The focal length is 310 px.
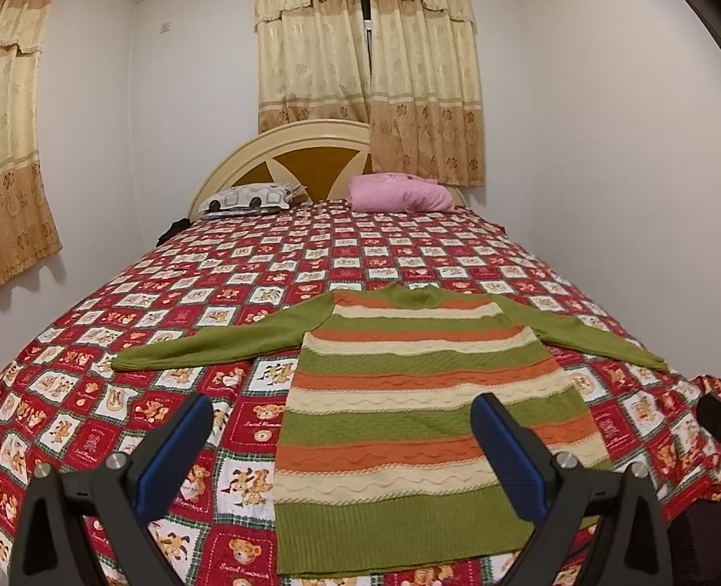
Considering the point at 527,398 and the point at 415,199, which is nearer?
the point at 527,398

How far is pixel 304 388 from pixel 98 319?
2.145ft

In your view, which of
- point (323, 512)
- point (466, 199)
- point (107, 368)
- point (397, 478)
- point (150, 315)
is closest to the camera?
point (323, 512)

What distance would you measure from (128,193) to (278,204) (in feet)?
4.433

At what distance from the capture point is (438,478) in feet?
0.888

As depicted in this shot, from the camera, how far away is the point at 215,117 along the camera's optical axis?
5.682ft

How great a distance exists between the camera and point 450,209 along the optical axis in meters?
1.515

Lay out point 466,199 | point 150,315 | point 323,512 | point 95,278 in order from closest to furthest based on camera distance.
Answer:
point 323,512 → point 150,315 → point 95,278 → point 466,199

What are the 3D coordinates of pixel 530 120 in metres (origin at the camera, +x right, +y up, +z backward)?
(1.284, 1.292, -1.779)

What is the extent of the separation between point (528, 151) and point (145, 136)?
290.2 cm

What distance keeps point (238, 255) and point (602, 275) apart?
1.920m

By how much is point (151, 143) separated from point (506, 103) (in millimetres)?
2649

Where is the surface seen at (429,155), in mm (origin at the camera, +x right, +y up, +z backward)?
(460, 904, -1845)

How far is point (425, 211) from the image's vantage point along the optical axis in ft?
5.014

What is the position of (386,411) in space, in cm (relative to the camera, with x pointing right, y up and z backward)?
(3.4, -14.4, -35.6)

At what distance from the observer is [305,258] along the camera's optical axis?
3.027ft

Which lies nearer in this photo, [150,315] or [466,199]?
[150,315]

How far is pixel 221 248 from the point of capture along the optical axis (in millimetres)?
1107

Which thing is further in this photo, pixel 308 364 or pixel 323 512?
pixel 308 364

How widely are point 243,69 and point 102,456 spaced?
90.02 inches

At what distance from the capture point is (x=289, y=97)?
1696 millimetres

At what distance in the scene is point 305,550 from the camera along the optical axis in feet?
0.667

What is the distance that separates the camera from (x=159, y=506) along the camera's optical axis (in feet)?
0.185
